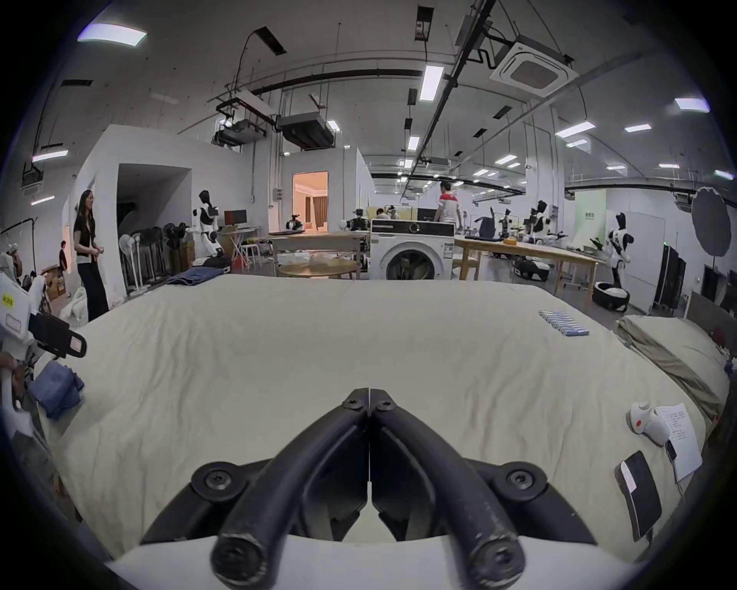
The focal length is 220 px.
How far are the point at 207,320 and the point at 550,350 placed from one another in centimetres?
96.1

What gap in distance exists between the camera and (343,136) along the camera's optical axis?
7279 mm

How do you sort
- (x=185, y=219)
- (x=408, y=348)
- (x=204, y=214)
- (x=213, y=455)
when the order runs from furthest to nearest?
(x=185, y=219) > (x=204, y=214) > (x=408, y=348) > (x=213, y=455)

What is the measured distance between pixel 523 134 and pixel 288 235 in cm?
785.3

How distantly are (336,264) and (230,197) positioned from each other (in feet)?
16.009

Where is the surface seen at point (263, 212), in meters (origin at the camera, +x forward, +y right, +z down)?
(5.499, -2.983, -2.339)

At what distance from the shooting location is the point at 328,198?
6.024 meters

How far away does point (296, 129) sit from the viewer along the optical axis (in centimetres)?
419.9

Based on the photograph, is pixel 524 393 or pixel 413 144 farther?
pixel 413 144

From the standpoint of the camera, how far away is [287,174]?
5.771 meters

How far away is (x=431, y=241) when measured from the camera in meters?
1.431

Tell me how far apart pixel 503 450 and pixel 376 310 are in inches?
20.04

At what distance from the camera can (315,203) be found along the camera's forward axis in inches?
248.26

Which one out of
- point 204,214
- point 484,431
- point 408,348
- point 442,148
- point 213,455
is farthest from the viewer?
point 442,148

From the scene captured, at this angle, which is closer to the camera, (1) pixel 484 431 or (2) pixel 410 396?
(1) pixel 484 431

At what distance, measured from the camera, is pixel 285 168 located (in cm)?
570.3

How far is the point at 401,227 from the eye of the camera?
4.671 ft

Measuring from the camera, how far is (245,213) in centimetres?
509.3

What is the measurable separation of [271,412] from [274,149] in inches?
277.09

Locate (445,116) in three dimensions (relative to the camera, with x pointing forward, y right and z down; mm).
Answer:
(6075, 2878, -6700)

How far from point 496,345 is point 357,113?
9.047 m

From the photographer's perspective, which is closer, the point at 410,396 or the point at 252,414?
the point at 252,414

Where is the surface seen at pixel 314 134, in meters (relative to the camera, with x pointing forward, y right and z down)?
(4.496, -1.367, -4.105)
